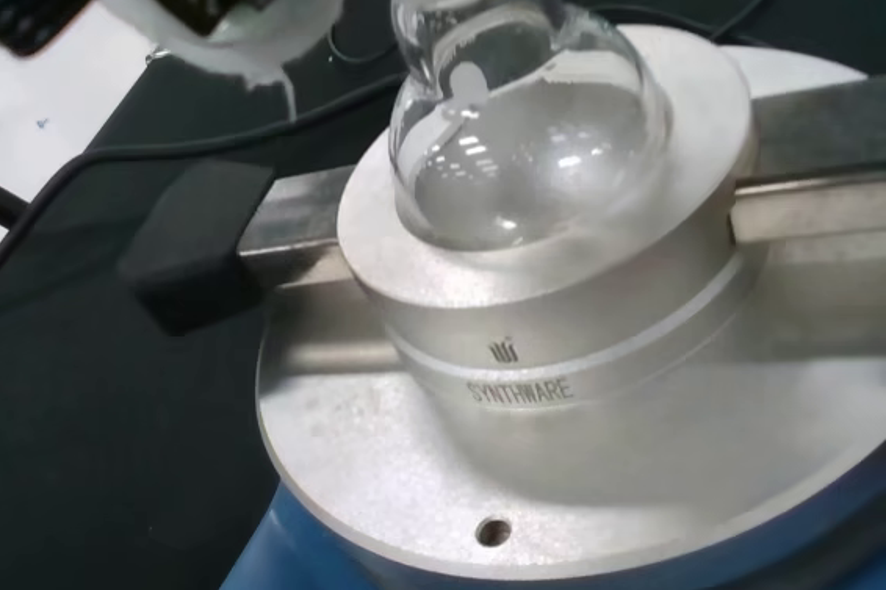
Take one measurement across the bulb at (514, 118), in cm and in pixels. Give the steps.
Physical size ≈ 4.9 cm
Edges: (393, 118), (667, 118)
Size in the image = 667 − 393 = 274 px
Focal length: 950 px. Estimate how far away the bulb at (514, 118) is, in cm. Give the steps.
Depth = focal length × physical size ÷ size in the image = 950 × 4.9 ÷ 274 = 17.0 cm
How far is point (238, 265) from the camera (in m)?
0.21
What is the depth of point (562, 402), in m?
0.17
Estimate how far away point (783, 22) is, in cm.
38.4
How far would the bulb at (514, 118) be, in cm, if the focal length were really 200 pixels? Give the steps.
Depth = focal length × physical size ÷ size in the image = 200 × 4.9 ÷ 274 = 3.6 cm
